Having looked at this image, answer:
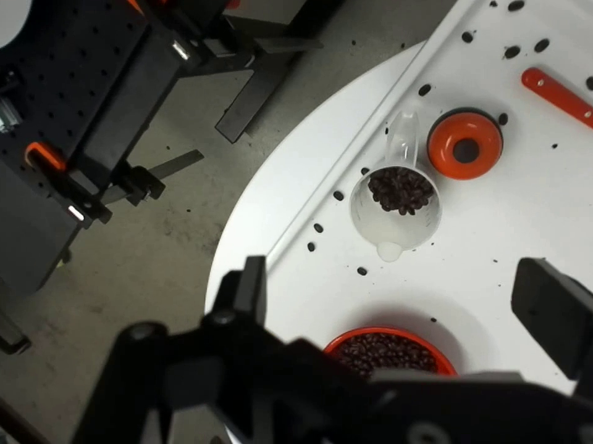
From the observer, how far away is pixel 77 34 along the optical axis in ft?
1.36

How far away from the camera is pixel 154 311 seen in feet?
5.40

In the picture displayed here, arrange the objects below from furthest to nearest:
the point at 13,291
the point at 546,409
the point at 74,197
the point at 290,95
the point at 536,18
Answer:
1. the point at 13,291
2. the point at 290,95
3. the point at 74,197
4. the point at 536,18
5. the point at 546,409

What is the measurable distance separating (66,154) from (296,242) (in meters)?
0.27

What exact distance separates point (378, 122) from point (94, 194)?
30.7 centimetres

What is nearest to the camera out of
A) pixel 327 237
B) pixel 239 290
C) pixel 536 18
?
pixel 239 290

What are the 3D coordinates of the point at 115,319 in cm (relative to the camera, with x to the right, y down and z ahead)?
(-67.6, 36.6, 170.1)

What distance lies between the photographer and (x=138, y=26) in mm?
396

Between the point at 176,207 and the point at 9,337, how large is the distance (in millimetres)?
1015

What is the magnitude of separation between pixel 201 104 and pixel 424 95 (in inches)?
37.58

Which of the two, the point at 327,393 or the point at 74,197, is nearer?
the point at 327,393

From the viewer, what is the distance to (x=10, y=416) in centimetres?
205.2

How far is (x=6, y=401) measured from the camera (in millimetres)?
2034

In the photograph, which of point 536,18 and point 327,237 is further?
point 327,237

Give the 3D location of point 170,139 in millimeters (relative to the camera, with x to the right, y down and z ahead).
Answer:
(-375, -247, 1353)

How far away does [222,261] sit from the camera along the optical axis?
58.6 cm

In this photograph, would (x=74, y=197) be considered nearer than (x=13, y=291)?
Yes

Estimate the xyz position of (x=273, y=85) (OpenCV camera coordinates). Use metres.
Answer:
(-0.060, -0.355, 1.175)

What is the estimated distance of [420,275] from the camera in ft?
1.70

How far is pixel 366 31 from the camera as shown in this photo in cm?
115.2

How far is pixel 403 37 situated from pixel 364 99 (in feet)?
2.56

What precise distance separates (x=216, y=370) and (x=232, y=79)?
1.23m

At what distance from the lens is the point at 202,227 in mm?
1463
